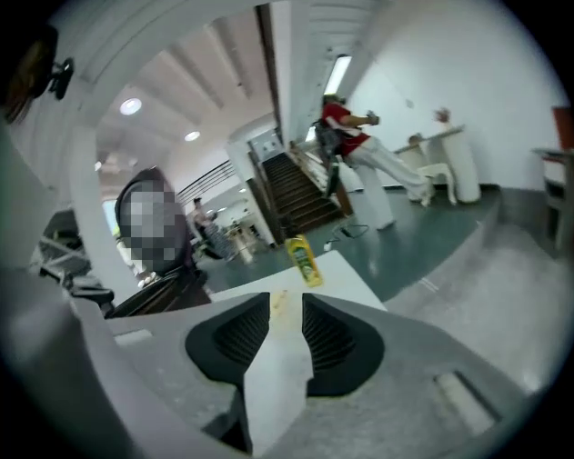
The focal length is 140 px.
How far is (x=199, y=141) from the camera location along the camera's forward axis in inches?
182.27

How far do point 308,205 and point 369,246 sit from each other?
5.908 feet

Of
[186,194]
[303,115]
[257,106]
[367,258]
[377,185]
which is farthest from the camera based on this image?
[186,194]

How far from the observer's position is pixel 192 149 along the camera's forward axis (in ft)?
15.460

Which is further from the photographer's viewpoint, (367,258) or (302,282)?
(367,258)

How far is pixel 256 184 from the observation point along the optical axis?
7.458ft

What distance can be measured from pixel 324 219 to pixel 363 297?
7.628ft

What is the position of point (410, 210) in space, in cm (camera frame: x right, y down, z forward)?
(154.9, -22.5, 137.1)

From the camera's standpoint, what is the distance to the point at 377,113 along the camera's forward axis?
5.393ft

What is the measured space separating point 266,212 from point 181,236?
210.1 cm

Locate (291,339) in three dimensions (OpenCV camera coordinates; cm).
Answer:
(1.0, 22.5, 23.8)

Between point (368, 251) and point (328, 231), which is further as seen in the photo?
point (328, 231)

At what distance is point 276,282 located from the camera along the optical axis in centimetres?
45.2

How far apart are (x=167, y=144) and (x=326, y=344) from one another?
24.318ft

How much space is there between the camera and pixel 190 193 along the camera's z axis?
5413 mm

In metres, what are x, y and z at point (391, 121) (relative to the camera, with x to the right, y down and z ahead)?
(1.679, -1.701, 1.504)

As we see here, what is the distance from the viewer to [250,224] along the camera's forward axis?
249.6 cm

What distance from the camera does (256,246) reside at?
2604 mm

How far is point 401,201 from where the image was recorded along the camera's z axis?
1.708 m

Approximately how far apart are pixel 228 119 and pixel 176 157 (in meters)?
2.874

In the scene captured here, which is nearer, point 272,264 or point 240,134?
point 272,264

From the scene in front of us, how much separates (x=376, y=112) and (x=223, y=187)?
595.2 centimetres

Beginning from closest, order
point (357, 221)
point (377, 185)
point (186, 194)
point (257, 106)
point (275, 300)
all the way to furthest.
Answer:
point (275, 300) → point (377, 185) → point (357, 221) → point (257, 106) → point (186, 194)
